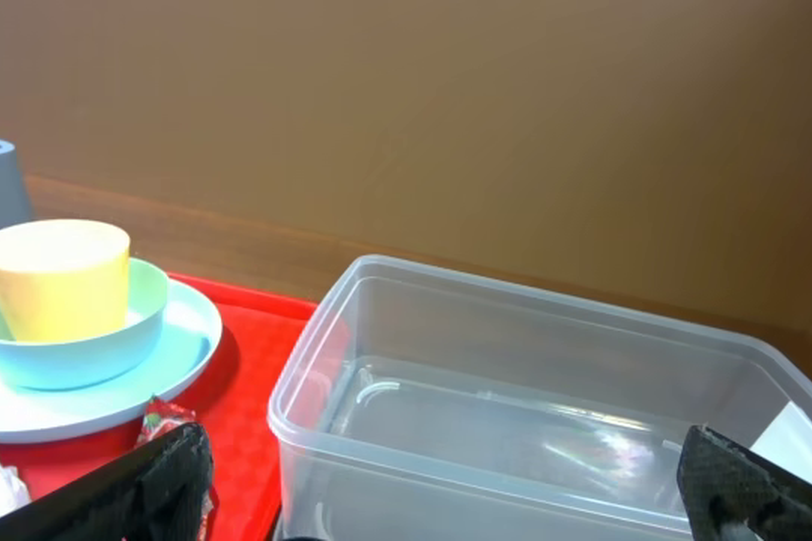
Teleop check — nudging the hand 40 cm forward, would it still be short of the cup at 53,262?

no

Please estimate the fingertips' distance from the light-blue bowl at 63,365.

About 32 cm.

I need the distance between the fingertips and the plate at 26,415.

Roughly 32 cm.

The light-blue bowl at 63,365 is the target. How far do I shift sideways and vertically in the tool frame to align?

24 cm to the left and 11 cm down.

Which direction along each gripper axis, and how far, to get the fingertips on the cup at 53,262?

24 cm to the left, 5 cm down and 19 cm forward.

